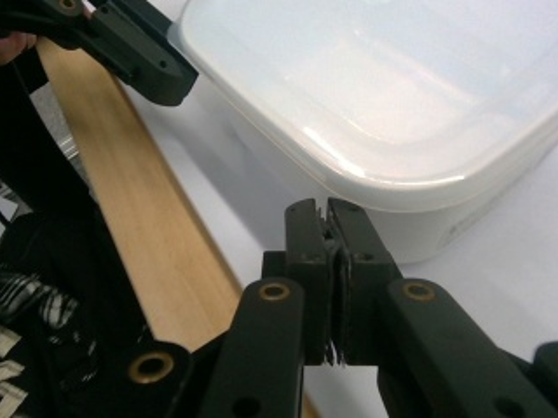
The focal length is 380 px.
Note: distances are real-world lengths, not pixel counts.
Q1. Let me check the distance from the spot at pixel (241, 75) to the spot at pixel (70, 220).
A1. 251 millimetres

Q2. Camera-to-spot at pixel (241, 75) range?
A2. 107 millimetres

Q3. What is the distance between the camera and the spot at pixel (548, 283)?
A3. 127 millimetres

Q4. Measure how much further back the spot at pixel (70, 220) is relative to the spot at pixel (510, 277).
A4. 169 millimetres

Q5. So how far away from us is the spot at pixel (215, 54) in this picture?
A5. 115 millimetres

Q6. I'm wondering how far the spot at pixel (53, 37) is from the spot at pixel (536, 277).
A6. 192 millimetres

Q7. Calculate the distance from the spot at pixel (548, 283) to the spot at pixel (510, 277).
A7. 12 millimetres

